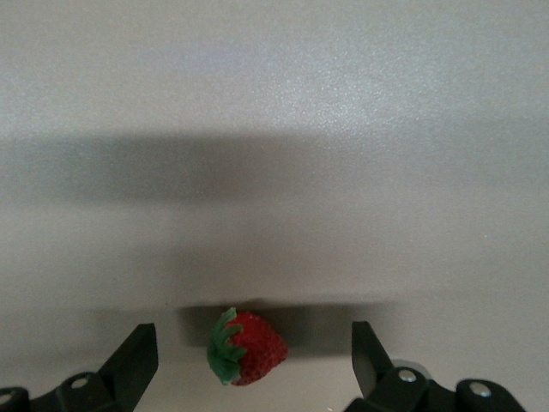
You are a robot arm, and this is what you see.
<question>What distance is the strawberry at (246, 348) from the robot's fingertips (mm)?</question>
<answer>22</answer>
